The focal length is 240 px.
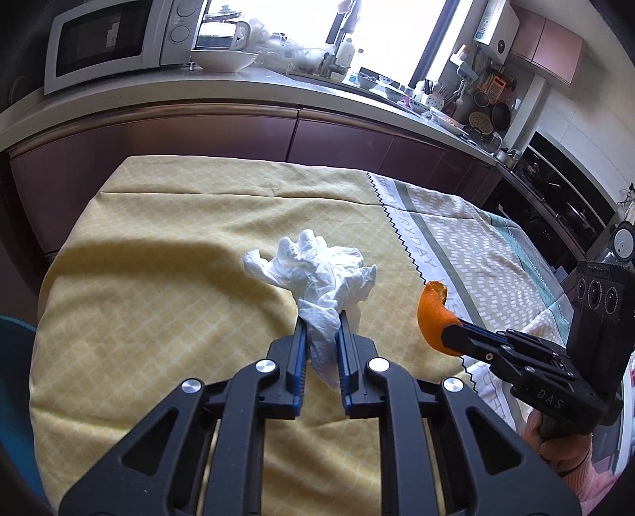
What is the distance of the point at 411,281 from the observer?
243 mm

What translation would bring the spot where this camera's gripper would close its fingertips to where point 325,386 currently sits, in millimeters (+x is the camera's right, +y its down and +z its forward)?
(4, 50, 13)

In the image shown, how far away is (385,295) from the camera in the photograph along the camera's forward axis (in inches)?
8.61

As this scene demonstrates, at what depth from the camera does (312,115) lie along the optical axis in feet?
1.657

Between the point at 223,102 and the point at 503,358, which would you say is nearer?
the point at 503,358

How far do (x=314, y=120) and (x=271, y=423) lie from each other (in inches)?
22.88

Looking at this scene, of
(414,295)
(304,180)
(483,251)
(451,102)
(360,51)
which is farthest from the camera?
(451,102)

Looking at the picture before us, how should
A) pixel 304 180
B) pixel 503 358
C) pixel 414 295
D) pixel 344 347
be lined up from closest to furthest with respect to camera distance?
1. pixel 344 347
2. pixel 503 358
3. pixel 414 295
4. pixel 304 180

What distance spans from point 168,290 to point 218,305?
0.135 feet

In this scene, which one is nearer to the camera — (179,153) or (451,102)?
(179,153)

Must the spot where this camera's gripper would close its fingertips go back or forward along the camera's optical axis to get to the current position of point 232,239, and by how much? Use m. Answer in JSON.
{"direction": "forward", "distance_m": 0.058}

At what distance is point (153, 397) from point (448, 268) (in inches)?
12.81

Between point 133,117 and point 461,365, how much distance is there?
0.611 m

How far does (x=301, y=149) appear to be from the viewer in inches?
22.10

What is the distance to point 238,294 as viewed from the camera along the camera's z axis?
0.559 feet

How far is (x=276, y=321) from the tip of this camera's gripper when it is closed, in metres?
0.047

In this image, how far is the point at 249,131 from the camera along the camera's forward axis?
462 millimetres

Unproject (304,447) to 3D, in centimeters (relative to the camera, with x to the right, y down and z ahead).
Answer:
(-0.9, 11.0, 10.9)

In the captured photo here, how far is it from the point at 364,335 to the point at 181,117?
479mm

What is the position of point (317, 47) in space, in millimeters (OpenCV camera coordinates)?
(-14, -859, 734)

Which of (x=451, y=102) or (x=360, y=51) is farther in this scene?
(x=451, y=102)

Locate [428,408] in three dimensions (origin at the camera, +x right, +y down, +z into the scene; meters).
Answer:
(0.035, 0.049, 0.063)

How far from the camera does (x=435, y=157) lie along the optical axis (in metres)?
0.856

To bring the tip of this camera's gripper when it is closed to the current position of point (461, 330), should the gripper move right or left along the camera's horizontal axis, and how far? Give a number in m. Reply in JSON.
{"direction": "right", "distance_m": 0.098}

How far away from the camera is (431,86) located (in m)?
1.164

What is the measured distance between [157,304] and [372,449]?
0.578 feet

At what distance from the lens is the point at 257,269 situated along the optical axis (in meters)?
0.134
